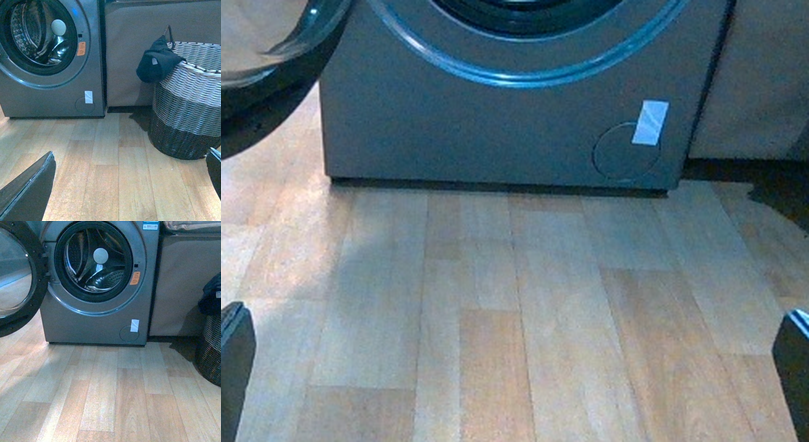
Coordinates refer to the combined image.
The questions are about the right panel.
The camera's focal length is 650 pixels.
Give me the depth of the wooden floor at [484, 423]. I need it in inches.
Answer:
29.3 in
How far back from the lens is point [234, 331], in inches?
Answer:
3.6 in
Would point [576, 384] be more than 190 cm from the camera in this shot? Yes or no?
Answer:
no
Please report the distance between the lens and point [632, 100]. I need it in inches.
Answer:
39.6 in
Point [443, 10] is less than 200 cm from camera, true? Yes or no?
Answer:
yes
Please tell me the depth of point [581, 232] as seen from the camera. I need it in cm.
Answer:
107.4 cm
